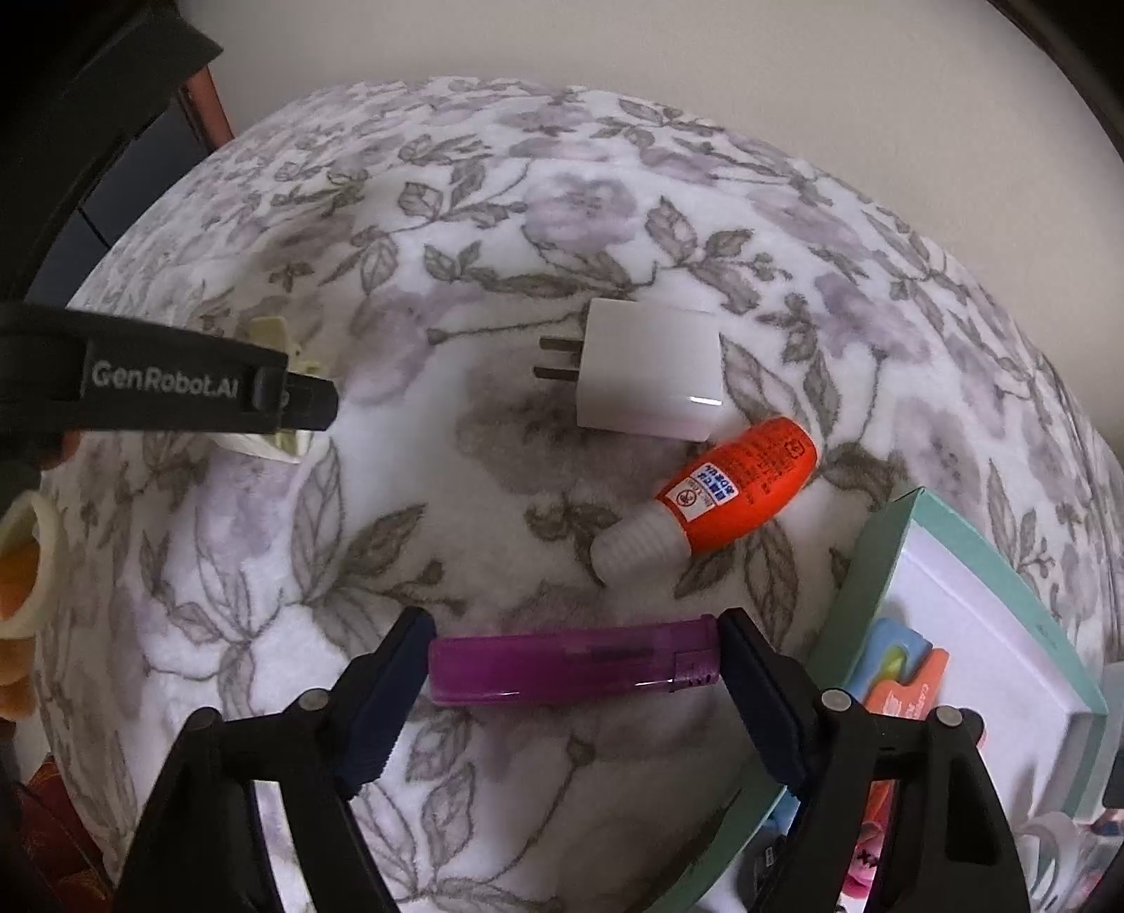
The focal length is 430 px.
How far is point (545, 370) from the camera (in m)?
0.133
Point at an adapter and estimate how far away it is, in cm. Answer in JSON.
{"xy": [650, 369], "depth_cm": 11.9}
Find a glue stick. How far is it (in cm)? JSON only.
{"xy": [739, 483], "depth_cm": 11.3}
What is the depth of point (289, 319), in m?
0.165
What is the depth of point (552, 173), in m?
0.198
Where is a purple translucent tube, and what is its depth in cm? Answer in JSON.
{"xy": [563, 667], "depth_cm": 10.3}
